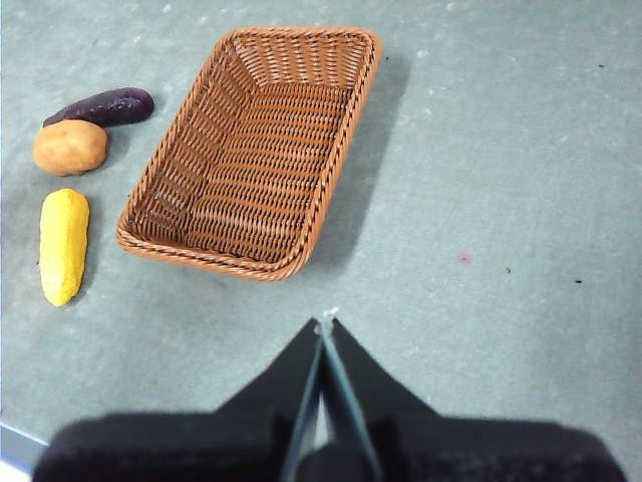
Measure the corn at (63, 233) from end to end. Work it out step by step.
Physical size ≈ 12.6 cm
Edge pixels: (58, 305), (67, 188)
Size in pixels = √((67 - 58)² + (305 - 188)²) = 117 px
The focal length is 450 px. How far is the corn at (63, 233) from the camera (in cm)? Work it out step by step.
Depth = focal length × physical size / size in pixels = 450 × 12.6 / 117 = 48.5 cm
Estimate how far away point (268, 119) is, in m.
0.511
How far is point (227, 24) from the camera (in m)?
0.624
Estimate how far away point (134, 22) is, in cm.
67.2
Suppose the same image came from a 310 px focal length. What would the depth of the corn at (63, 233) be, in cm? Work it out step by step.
Depth = focal length × physical size / size in pixels = 310 × 12.6 / 117 = 33.4 cm
